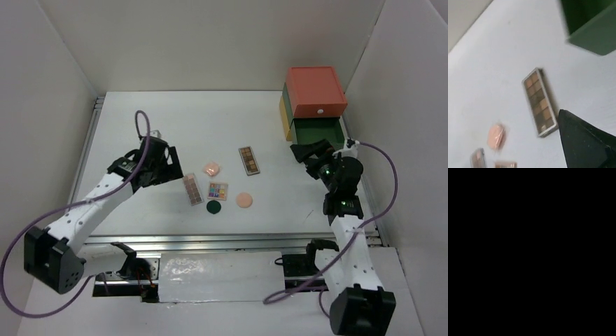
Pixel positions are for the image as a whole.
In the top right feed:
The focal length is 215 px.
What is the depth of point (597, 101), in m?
0.310
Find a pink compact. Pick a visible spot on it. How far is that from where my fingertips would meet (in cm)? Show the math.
Where the fingertips would meet: at (496, 114), depth ≈ 14.9 cm
Pink compact: at (496, 136), depth ≈ 49.3 cm
Forward = object depth - fingertip depth = 49.3 - 14.9 = 34.4 cm
Right of the fingertips ≈ -1.4 cm
Down from the fingertips ≈ 9.4 cm
Total distance = √(forward² + right² + down²) = √(34.4² + (-1.4)² + 9.4²) = 35.7 cm
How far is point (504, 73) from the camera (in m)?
0.538
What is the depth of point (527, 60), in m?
0.474
